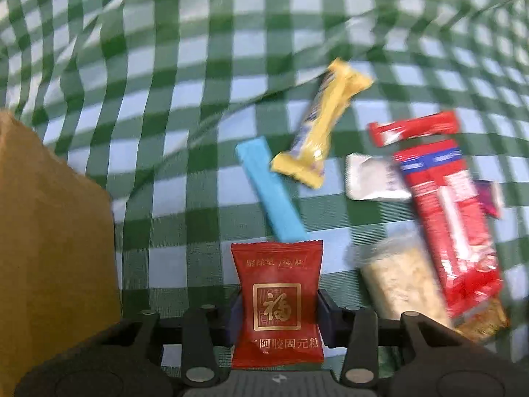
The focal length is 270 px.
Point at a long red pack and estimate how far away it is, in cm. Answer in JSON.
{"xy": [450, 223], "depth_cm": 18.6}
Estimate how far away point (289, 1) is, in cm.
21.2
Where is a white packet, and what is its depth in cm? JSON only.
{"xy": [373, 177], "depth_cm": 21.0}
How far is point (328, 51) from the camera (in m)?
0.222
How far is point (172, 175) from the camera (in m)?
0.214
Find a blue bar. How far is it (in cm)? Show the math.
Location: (269, 194)
Edge pixels: (258, 199), (284, 187)
Span in the image = √((284 - 258)² + (199 - 187)²) = 29 px
True span ≈ 2.2 cm
Distance from the camera = focal length · true span / span in the image = 270 · 2.2 / 29 = 20.5 cm
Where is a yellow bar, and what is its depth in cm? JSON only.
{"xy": [320, 132], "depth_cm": 19.9}
